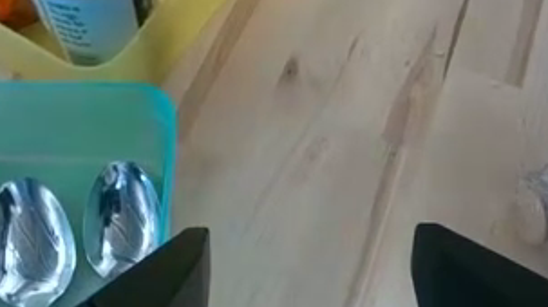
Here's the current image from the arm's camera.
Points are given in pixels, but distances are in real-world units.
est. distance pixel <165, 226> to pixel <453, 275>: 17.7 centimeters
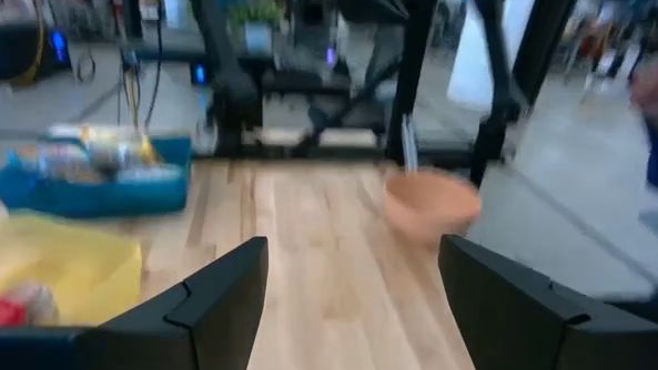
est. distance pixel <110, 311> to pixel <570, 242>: 231.5 centimeters
